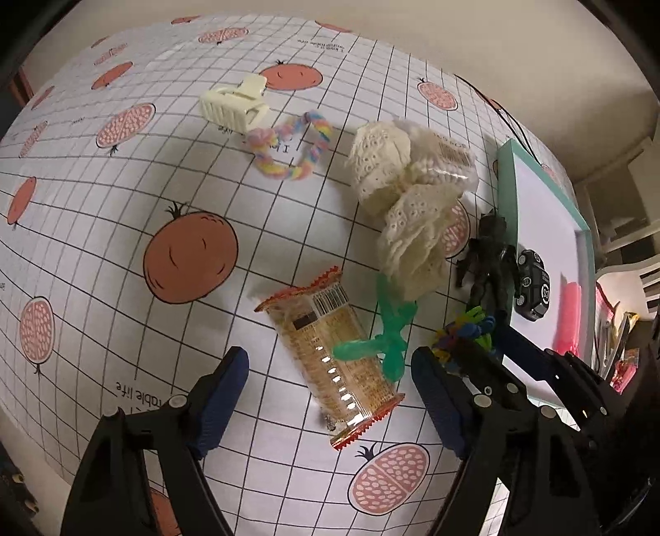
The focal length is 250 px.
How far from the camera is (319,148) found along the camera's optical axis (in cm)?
16.4

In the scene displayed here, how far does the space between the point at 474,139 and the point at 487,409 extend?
0.313 meters

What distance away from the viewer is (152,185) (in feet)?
0.490

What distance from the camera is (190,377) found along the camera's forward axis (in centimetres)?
13.3

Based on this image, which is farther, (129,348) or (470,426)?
(129,348)

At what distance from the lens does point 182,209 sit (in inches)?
5.98

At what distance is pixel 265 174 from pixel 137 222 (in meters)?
0.103

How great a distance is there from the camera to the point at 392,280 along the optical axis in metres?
0.140

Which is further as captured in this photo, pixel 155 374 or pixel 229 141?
pixel 229 141

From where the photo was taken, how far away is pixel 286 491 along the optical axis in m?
0.128

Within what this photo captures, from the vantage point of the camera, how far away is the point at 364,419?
12.8 cm

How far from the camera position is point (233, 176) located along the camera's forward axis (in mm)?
164

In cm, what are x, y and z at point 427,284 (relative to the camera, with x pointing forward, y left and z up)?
(16.2, -6.7, -0.1)

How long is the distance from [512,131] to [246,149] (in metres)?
0.416

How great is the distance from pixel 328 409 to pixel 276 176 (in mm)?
159

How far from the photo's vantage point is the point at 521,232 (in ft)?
0.716

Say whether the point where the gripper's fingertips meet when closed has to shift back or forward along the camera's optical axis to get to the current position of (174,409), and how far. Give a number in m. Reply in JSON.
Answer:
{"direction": "back", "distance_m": 0.064}

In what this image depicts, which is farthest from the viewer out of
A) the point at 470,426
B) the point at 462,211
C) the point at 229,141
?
the point at 462,211

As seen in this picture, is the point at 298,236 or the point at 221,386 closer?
the point at 221,386

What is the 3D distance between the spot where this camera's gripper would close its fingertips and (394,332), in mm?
39

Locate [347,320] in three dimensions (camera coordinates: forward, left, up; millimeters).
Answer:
(136, -10, -20)

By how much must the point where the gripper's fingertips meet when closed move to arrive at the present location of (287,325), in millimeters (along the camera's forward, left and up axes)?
(0, 21, 13)

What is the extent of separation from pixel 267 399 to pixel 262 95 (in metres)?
0.259

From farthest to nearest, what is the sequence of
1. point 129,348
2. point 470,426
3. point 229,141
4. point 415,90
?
point 415,90
point 229,141
point 129,348
point 470,426

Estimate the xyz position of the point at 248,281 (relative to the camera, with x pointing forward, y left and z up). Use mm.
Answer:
(153, 50, 1)

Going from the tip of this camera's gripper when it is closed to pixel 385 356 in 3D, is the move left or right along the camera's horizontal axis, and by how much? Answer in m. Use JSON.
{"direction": "right", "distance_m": 0.031}

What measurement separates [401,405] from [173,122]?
300 mm
